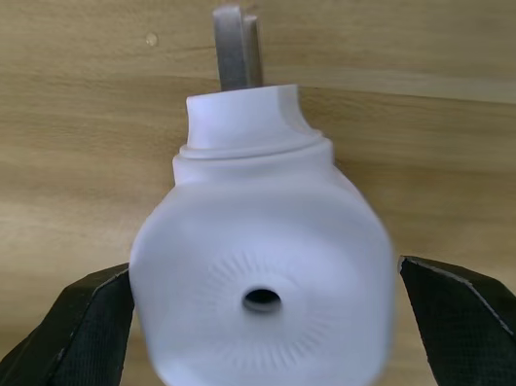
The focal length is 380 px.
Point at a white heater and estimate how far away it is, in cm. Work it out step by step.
Position in the image: (264, 301)
Opposite edges: (160, 204), (377, 218)
Size in the image = sqrt((377 - 160)^2 + (218 - 204)^2) = 217 px
True size ≈ 4.7 cm
Distance from the camera = focal length * true size / size in the image = 380 * 4.7 / 217 = 8.2 cm
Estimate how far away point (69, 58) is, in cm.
10.2
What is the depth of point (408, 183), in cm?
10.8
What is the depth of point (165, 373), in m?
0.090
